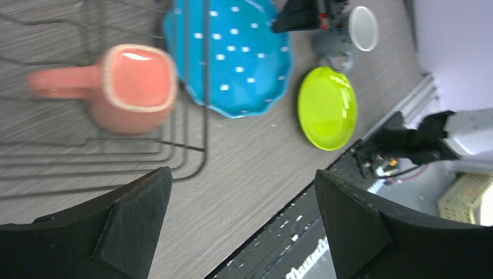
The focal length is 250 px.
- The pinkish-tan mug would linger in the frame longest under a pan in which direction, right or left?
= left
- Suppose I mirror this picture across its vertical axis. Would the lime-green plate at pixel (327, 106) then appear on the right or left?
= left
